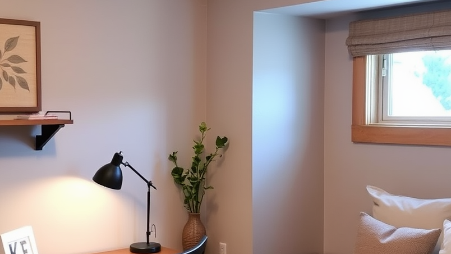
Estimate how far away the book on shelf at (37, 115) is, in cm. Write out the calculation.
Edges: (16, 116), (59, 114)
True span ≈ 21.5 cm
Span in the image = sqrt((59 - 16)^2 + (116 - 114)^2) = 43 px
Focal length ≈ 660 px
Depth = focal length * true span / span in the image = 660 * 21.5 / 43 = 330.0 cm
